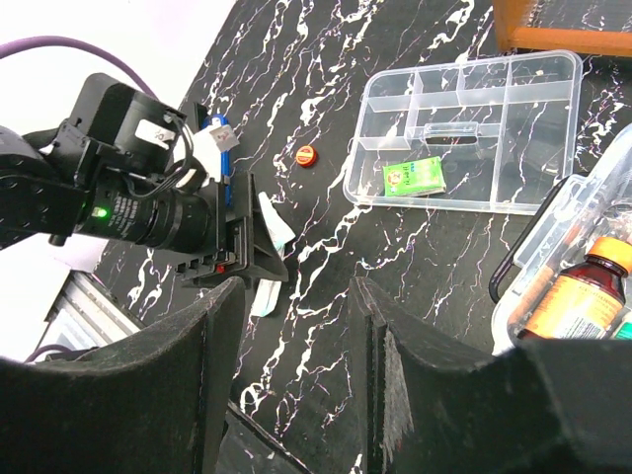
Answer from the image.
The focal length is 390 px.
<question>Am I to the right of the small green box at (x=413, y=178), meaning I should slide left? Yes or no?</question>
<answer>No.</answer>
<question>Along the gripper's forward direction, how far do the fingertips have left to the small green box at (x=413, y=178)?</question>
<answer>0.203 m.</answer>
